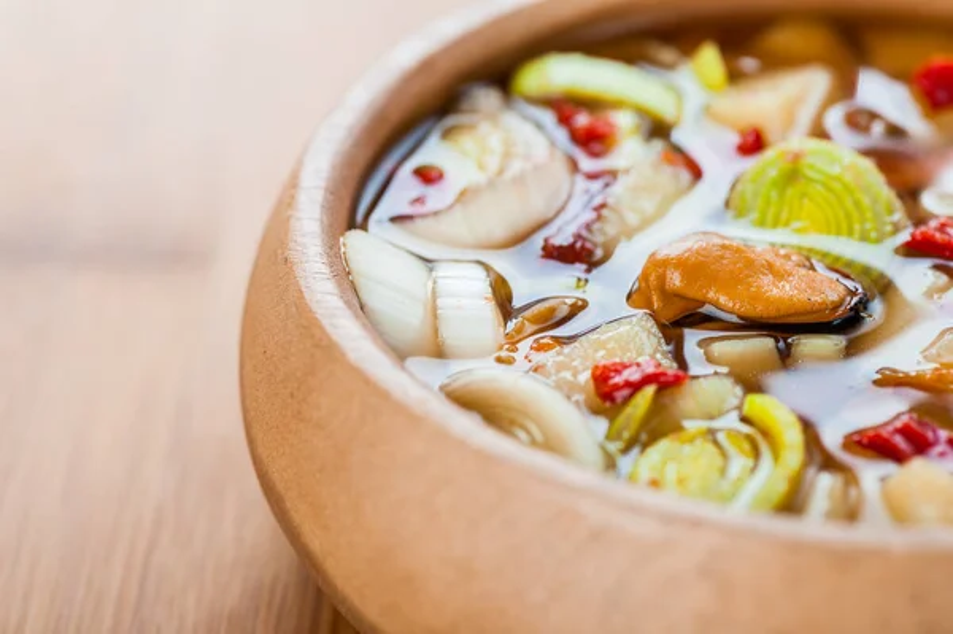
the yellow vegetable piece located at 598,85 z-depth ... 40 cm.
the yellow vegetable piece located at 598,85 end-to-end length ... 3 cm.
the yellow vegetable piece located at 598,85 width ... 1 cm.
